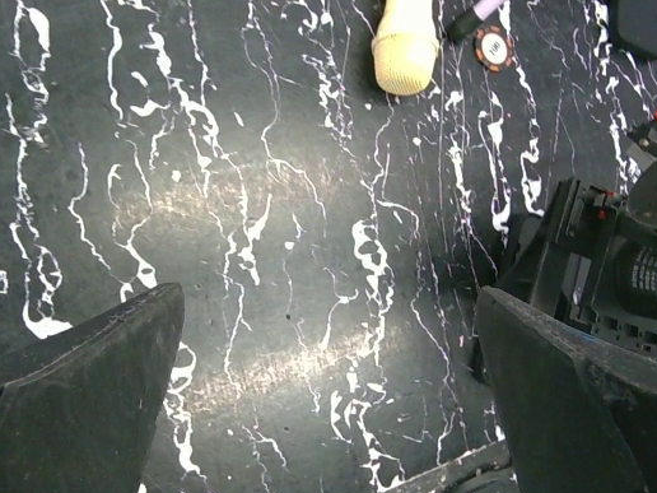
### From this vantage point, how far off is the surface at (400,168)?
around 0.392 metres

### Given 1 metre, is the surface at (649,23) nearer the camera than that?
yes

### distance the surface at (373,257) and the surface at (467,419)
around 0.155 metres

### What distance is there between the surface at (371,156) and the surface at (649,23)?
around 0.352 metres

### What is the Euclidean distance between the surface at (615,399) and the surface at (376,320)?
around 0.303 metres

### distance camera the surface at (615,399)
around 0.077 metres

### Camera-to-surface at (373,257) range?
around 0.381 metres

